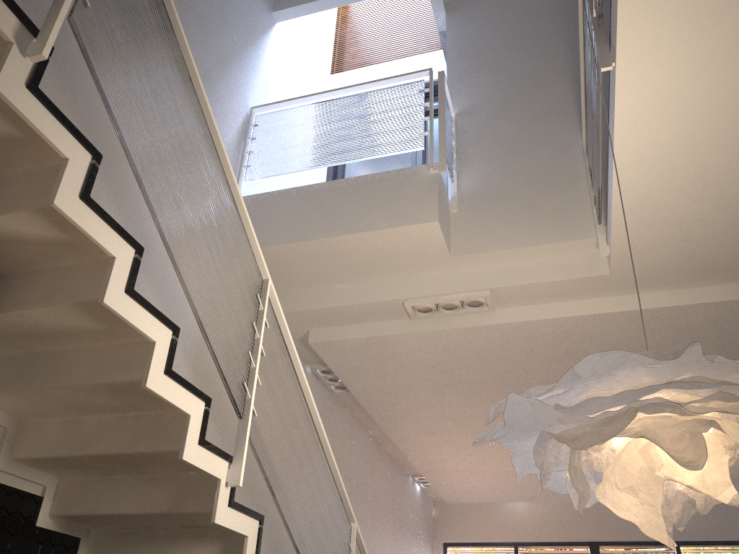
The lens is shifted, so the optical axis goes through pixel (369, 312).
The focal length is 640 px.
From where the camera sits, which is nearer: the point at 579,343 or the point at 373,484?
the point at 579,343

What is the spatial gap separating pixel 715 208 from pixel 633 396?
8.46 ft

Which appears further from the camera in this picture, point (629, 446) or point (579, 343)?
point (579, 343)

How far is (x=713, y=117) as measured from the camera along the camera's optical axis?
123 inches

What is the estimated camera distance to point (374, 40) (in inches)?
301

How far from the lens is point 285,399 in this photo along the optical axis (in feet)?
10.3

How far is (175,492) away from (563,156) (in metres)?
3.61

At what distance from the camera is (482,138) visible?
5.08 metres

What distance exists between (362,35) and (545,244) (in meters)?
4.62

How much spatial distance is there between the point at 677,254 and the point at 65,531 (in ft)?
12.6

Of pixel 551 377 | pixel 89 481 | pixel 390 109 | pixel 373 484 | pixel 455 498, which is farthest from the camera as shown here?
pixel 455 498

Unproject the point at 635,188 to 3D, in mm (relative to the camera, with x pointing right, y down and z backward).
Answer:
(1500, -697, -3605)

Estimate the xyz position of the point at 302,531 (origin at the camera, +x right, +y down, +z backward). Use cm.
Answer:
(-33, 109, -318)

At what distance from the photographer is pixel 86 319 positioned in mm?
2262

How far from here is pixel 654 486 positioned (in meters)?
1.78

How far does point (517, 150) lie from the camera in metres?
4.92

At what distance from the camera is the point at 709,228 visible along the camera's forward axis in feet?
12.8

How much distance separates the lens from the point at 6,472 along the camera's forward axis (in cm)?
265

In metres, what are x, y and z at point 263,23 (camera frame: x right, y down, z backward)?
(-0.97, -2.63, -5.82)

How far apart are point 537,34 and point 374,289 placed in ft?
8.71

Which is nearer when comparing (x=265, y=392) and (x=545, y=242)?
(x=265, y=392)

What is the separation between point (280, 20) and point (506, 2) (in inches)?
83.3

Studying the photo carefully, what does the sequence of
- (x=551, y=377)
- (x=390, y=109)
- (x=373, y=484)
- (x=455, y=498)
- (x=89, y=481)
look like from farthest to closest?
(x=455, y=498), (x=373, y=484), (x=551, y=377), (x=390, y=109), (x=89, y=481)
